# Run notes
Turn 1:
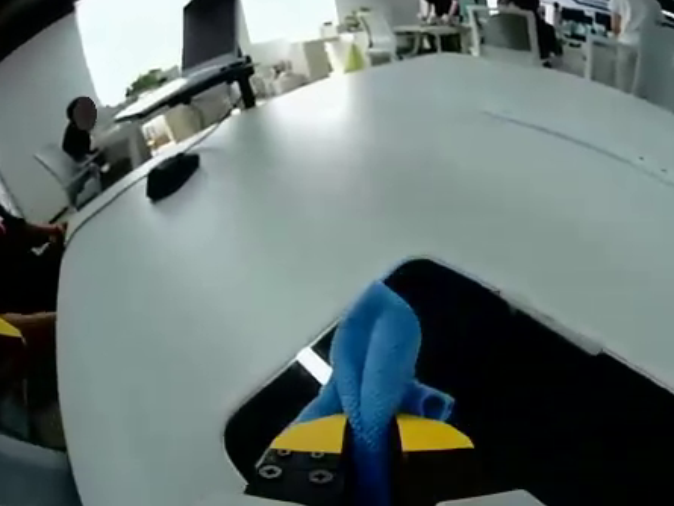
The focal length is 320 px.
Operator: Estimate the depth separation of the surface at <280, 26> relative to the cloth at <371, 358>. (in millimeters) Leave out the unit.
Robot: 3785
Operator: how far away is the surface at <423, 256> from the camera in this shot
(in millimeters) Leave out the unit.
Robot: 191
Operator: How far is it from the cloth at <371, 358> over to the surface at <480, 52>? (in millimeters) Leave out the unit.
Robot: 2243
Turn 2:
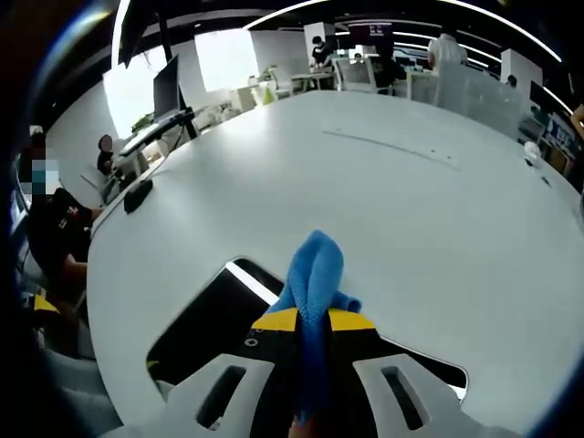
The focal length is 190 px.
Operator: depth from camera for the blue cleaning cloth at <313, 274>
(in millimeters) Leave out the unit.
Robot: 117
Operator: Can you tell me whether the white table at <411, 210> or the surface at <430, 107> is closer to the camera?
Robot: white table at <411, 210>
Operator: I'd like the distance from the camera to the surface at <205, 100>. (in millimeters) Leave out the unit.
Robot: 3473
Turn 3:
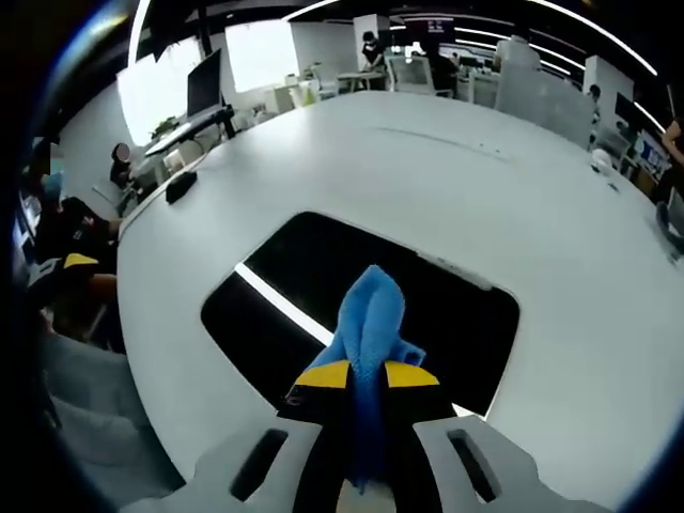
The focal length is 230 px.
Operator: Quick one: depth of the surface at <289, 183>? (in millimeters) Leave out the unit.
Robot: 288
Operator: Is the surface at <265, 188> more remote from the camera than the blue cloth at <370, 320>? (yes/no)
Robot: yes
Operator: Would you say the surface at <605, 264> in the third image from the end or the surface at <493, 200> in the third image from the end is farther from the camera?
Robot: surface at <493, 200> in the third image from the end
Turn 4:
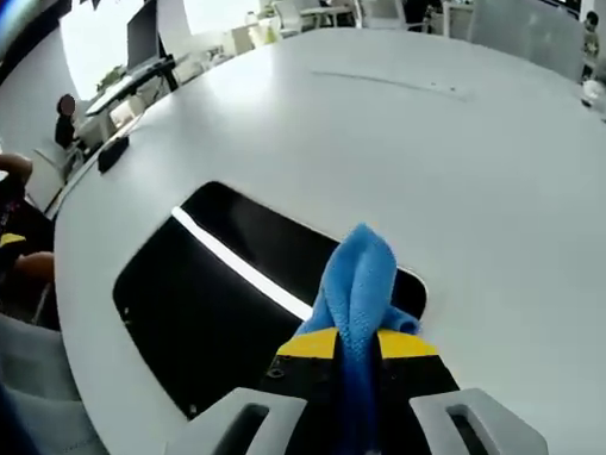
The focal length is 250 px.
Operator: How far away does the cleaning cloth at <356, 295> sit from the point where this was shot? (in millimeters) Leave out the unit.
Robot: 110
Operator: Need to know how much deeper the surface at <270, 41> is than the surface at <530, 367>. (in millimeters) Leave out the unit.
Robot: 2918
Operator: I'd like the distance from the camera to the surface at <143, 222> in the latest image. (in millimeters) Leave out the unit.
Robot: 238
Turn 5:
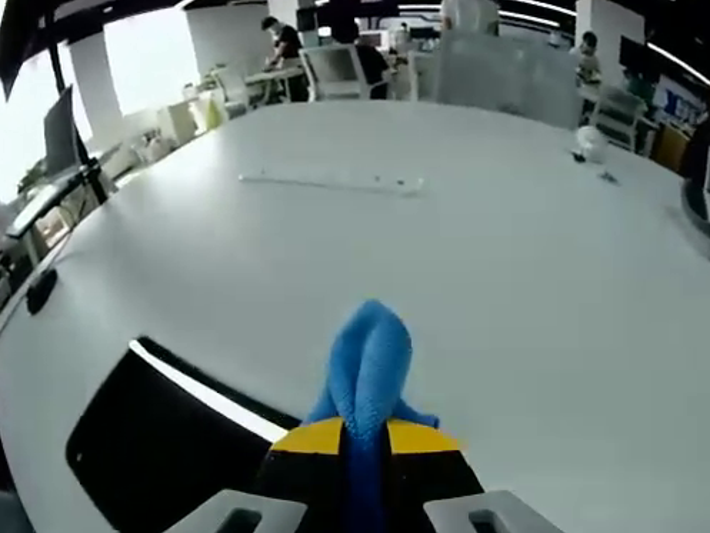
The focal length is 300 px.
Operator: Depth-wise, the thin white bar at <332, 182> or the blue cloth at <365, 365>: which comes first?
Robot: blue cloth
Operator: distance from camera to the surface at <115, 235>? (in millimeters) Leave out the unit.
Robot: 406
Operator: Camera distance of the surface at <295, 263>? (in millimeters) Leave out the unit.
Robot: 292
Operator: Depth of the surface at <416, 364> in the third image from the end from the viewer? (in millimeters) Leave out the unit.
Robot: 111
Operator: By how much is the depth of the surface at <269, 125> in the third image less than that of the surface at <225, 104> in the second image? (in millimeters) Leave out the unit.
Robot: 3237
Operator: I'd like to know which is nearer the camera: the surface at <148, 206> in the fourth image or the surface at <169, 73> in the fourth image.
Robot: surface at <148, 206> in the fourth image
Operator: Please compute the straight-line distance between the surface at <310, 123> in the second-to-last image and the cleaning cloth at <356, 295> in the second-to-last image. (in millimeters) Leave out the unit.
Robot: 230
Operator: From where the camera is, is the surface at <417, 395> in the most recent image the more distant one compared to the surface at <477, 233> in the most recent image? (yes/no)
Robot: no
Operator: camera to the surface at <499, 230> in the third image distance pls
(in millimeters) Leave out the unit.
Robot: 196
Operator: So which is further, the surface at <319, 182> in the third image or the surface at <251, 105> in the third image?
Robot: surface at <251, 105> in the third image
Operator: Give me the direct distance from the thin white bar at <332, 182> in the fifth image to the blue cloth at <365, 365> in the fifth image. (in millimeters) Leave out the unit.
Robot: 344
